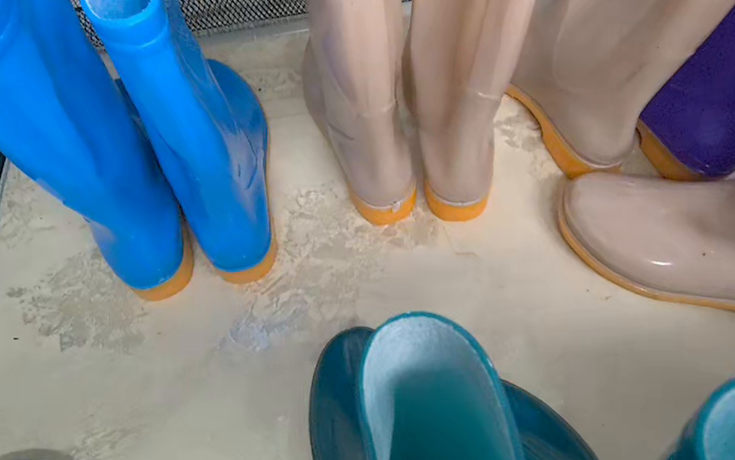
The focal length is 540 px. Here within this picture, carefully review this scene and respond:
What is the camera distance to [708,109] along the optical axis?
430 mm

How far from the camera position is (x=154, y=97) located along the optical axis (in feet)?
0.919

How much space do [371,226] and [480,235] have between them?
9.9 centimetres

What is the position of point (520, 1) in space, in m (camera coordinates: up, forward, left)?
(0.117, 0.295, -0.084)

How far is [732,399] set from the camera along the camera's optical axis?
138 mm

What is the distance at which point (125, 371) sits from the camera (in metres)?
0.449

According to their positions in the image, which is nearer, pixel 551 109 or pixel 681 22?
pixel 681 22

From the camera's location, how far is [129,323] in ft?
1.548

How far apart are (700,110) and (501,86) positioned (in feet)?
0.672

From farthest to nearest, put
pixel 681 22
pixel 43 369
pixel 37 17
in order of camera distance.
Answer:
pixel 43 369
pixel 681 22
pixel 37 17

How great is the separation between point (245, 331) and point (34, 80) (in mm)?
237

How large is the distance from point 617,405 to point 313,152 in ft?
1.131

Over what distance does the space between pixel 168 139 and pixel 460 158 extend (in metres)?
0.215

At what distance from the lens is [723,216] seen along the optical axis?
1.274ft

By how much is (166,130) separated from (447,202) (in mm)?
244

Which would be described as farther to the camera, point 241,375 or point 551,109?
point 551,109

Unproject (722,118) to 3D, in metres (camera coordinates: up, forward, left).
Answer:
(0.083, 0.423, -0.284)

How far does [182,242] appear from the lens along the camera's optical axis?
47.2cm

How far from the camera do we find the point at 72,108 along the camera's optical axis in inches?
12.64

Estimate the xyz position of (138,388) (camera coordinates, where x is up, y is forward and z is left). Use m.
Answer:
(-0.119, 0.442, 0.183)

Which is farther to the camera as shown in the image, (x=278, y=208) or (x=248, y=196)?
(x=278, y=208)

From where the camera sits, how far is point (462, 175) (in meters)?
0.438

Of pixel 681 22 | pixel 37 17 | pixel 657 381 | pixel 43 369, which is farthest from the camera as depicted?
pixel 43 369
